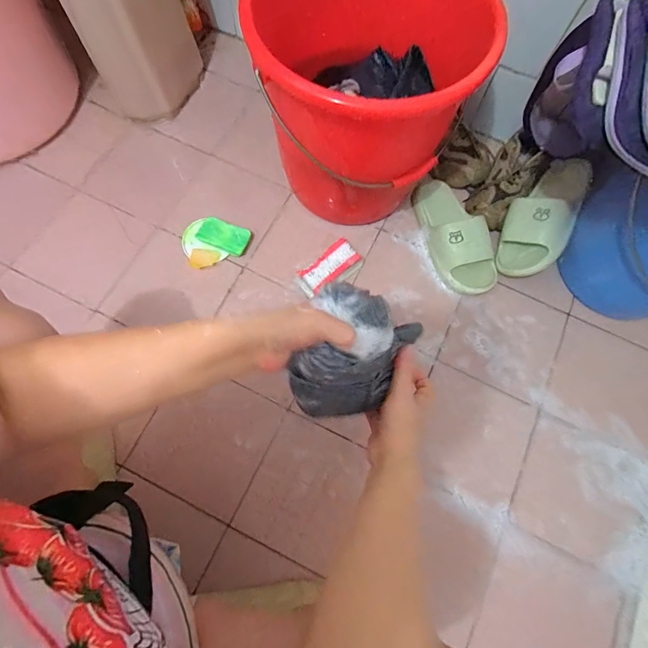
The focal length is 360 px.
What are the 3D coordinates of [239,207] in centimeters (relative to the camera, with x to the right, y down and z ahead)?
(-17.3, -24.0, 74.7)

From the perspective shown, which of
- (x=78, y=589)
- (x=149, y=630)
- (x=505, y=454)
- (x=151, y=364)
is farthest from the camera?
(x=505, y=454)

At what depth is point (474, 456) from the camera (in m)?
0.616

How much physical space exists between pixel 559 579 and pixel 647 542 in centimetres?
17.0

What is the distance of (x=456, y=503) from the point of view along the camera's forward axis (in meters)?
0.593

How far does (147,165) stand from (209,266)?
10.96 inches

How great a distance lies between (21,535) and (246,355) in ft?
0.603

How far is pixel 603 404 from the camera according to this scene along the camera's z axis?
0.657 metres

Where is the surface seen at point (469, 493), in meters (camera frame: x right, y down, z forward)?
(0.241, 0.280, 0.601)

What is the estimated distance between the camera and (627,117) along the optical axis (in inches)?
15.39

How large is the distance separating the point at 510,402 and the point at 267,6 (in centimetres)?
77.2

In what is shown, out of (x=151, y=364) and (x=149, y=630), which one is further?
(x=151, y=364)

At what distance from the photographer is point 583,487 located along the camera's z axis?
2.006 feet

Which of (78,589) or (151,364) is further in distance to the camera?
(151,364)

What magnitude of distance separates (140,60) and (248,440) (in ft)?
2.534

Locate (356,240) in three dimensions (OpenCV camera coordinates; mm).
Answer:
(66, -168, 730)

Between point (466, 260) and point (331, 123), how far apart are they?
1.173 feet

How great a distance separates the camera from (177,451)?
61.9 cm

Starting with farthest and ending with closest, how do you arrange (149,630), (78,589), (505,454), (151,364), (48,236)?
(48,236)
(505,454)
(151,364)
(149,630)
(78,589)

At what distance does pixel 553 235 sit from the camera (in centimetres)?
64.3

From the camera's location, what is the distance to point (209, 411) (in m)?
0.637

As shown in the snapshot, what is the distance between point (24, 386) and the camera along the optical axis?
27.1 centimetres

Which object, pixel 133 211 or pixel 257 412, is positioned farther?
pixel 133 211
